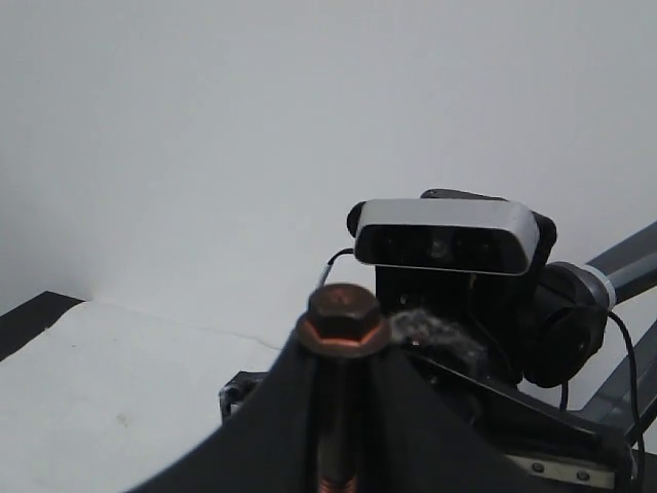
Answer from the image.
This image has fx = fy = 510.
[INFO] depth reading for the plain white wall at 237,135: 60.1 centimeters
[INFO] the spot at 277,20 z distance from camera: 53.7 centimeters
[INFO] closer to viewer the spot at 320,216 vs the stiff bolt at 344,321: the stiff bolt at 344,321
[INFO] camera-to-spot at 280,321 distance: 69.9 centimeters
[INFO] Euclidean the plain white wall at 237,135–the stiff bolt at 344,321: 53.1 centimeters
[INFO] nearest to cam (the spot at 466,140|the spot at 239,198): the spot at 466,140
[INFO] larger camera distance the spot at 79,225 or the spot at 285,71: the spot at 79,225
[INFO] the spot at 277,20–the spot at 285,71 distance: 5.2 centimeters
